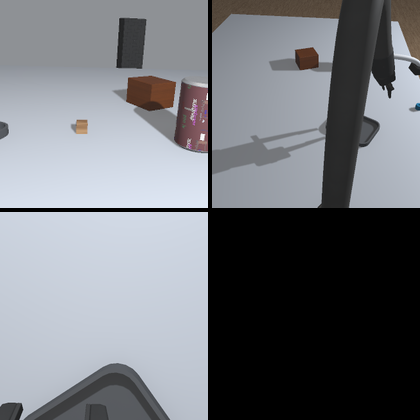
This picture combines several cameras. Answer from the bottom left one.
Depth-wise, which is further back, the surface at 0,299 or the surface at 195,242? Of the pair the surface at 0,299 and the surface at 195,242, the one farther out is the surface at 0,299.
Does the gap between the lens and the surface at 83,283 exceed 10 cm? Yes
Need depth of the surface at 134,275 from the camera. The distance from the camera to the surface at 134,275 comes out to 20.2 cm.
Work out how far the surface at 83,283 is from the surface at 117,379. Between the surface at 83,283 and the surface at 117,379, the distance is 9.9 cm.
What distance separates the surface at 117,379 from the camera? The surface at 117,379 appears at a camera distance of 21.3 cm.
